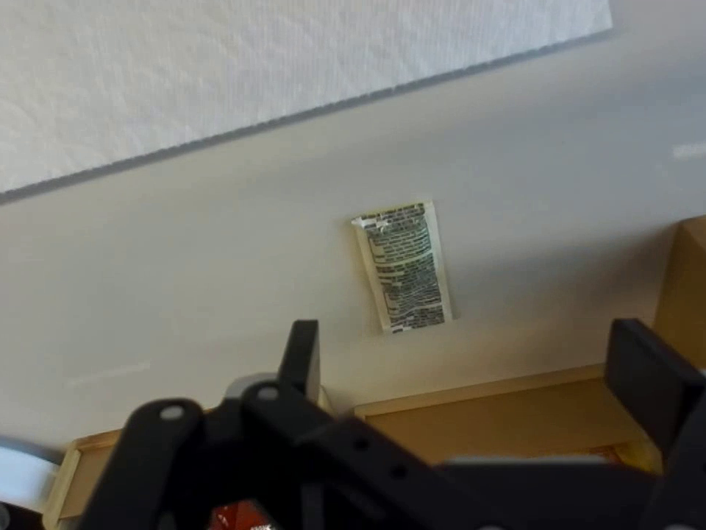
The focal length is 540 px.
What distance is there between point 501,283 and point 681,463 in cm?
18.9

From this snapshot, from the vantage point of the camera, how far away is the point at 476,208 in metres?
0.24

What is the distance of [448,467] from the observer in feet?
0.30

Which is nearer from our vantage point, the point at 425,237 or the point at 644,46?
the point at 644,46

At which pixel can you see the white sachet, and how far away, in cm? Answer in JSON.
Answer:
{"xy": [404, 268], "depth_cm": 25.8}

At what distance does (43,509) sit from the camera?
32.1 cm

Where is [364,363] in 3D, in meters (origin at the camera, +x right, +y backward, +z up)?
(0.007, -0.310, -0.057)

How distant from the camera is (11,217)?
9.01 inches

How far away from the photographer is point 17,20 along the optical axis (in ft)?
0.57

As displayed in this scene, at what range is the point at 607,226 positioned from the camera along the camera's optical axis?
0.818 feet

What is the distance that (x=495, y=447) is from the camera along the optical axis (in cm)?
30.0

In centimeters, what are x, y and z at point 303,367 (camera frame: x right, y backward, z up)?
(-1.2, -12.9, -2.4)

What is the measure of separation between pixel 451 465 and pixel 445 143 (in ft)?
0.48

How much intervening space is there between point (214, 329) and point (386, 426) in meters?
0.12

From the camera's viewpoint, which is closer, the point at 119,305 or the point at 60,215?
the point at 60,215

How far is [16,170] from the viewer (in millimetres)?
209

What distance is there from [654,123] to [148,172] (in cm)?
20.3
